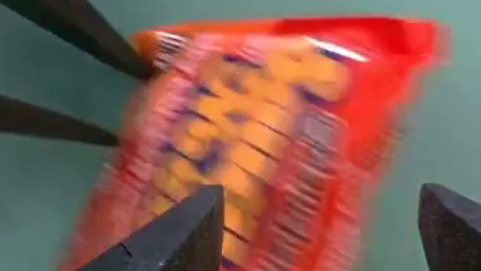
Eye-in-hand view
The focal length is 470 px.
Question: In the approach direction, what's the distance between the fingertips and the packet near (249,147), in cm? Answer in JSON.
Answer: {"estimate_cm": 4}

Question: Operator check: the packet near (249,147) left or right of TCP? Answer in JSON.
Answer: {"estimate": "left"}

